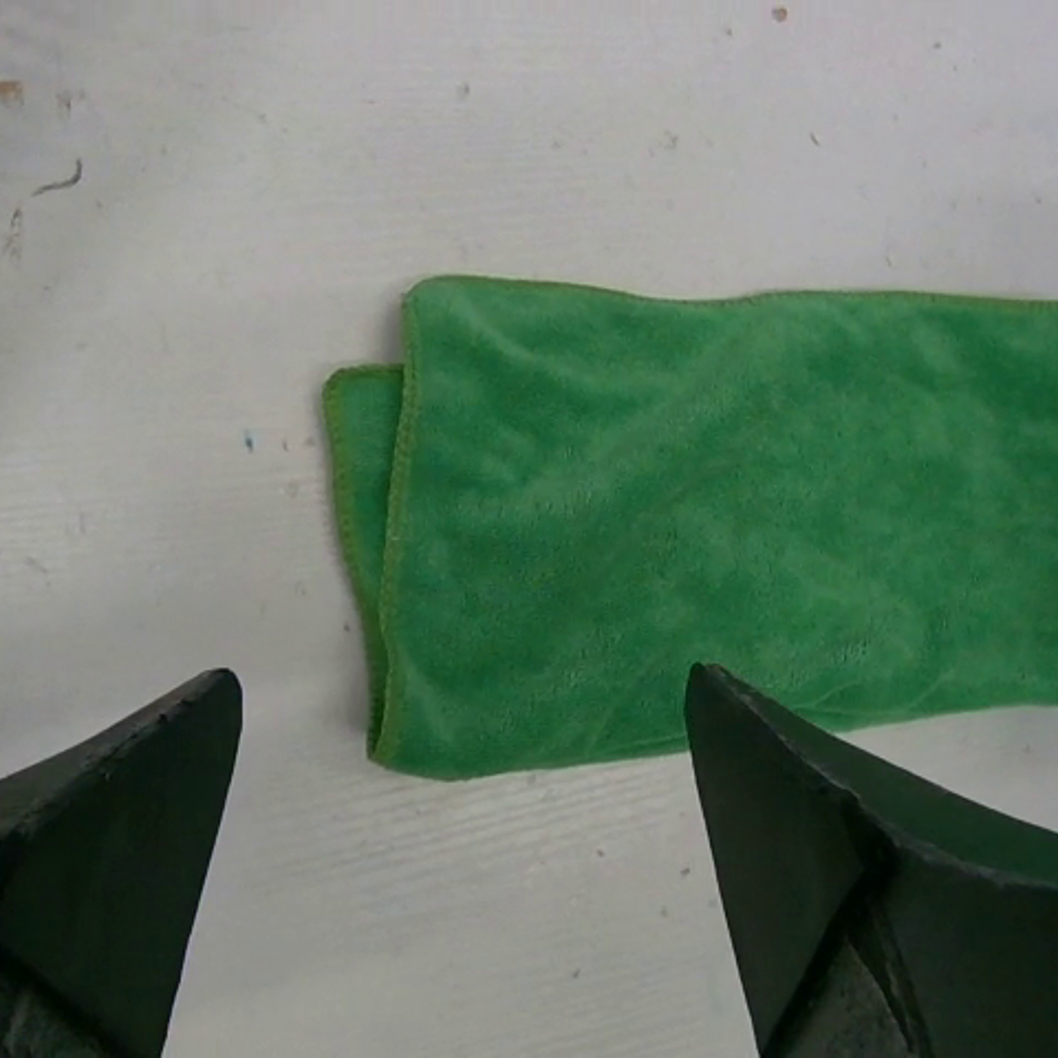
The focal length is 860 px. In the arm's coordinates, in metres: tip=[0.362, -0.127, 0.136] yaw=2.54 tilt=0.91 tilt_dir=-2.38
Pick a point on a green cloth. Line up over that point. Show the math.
Green cloth: pixel (818, 494)
Spot straight below the gripper: (386, 633)
Gap right in the image ≈ 0.151 m
Gap up in the image ≈ 0.044 m
Image right, in the arm's axes = (cos(yaw), sin(yaw)) = (cos(2.54), sin(2.54)) = (-0.824, 0.566)
Image up, in the arm's axes = (-sin(yaw), cos(yaw)) = (-0.566, -0.824)
Move = gap right · image right + gap up · image up = 0.151 · (-0.824, 0.566) + 0.044 · (-0.566, -0.824) = (-0.149, 0.049) m
Goal = tip + move = (0.362, -0.127) + (-0.149, 0.049) = (0.213, -0.078) m
Distance to move = √((-0.149)² + 0.049²) = 0.157 m
Lined up before moving (within 0.02 m)? 0.157 ≥ 0.02, so no
